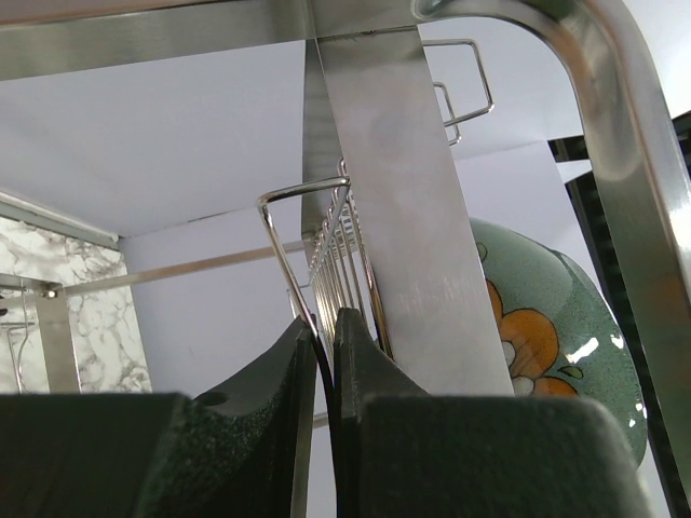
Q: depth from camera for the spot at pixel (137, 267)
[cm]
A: It's roughly 86.1 centimeters from the lens.
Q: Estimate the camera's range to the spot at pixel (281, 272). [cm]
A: 87.7 centimeters from the camera.
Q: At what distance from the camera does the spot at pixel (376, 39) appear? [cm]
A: About 14.9 centimeters from the camera.
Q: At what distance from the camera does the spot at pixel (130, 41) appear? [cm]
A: Roughly 13.2 centimeters.
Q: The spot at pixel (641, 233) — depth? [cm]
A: Estimated at 14.8 centimeters.
